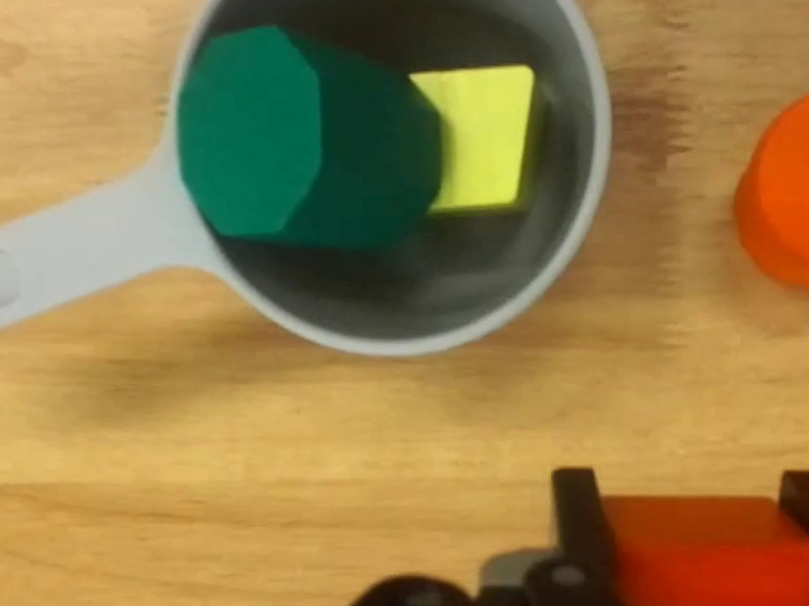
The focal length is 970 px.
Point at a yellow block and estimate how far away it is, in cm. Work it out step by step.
Pixel: (484, 142)
Opposite edges: (471, 69), (482, 208)
Span in the image = sqrt((482 - 471)^2 + (208 - 69)^2) = 139 px
Physical span: about 2.9 cm
Distance = focal length * physical span / span in the image = 970 * 2.9 / 139 = 20.2 cm
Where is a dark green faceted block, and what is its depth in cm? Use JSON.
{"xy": [311, 142], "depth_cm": 17.2}
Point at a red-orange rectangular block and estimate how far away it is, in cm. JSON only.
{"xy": [720, 602], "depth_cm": 14.3}
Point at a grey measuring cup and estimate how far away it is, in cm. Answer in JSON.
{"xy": [90, 241], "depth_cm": 19.5}
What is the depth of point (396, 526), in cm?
26.0
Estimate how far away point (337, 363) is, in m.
0.254
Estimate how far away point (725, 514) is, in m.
0.161
